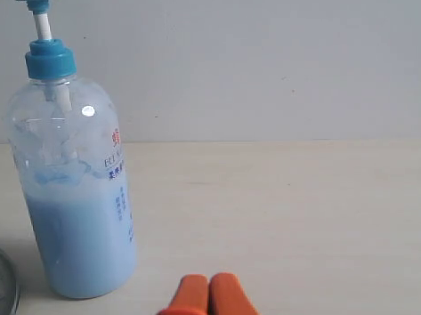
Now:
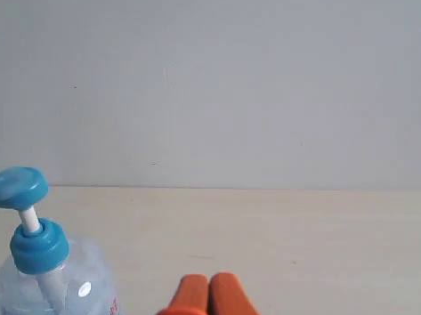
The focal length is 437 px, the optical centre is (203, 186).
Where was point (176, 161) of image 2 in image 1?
[176, 110]
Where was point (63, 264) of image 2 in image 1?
[69, 79]
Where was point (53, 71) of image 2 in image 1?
[64, 17]
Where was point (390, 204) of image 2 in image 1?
[380, 144]
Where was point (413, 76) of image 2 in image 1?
[389, 10]
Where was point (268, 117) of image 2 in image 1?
[260, 58]
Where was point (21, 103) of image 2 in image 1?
hidden
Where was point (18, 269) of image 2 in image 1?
[30, 77]
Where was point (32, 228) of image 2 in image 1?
[44, 36]
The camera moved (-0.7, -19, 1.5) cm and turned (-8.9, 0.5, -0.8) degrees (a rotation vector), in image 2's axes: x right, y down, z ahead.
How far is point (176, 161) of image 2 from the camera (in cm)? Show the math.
Same point in image 1: (176, 110)
Lens distortion: small
Without the rotation = (176, 110) rotated by (8.9, -0.5, 0.8) degrees = (173, 37)
Shift in y = 37 - 161 = -124 px
Pixels from centre = 37 - 186 = -149 px
Depth = (focal length * move down - pixels from centre * move ahead) / shift = (437 * (-19) - (-149) * 1.5) / (-124) = (-8303 - (-223.5)) / (-124) = -8079.5 / (-124) = 65.2 cm
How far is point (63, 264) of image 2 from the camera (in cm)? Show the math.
Same point in image 1: (69, 79)
Lens distortion: small
Without the rotation = (69, 79) rotated by (8.9, -0.5, 0.8) degrees = (60, 1)
Shift in y = 1 - 264 = -263 px
Pixels from centre = 1 - 186 = -185 px
Depth = (focal length * move down - pixels from centre * move ahead) / shift = (437 * (-19) - (-185) * 1.5) / (-263) = (-8303 - (-277.5)) / (-263) = -8025.5 / (-263) = 30.5 cm
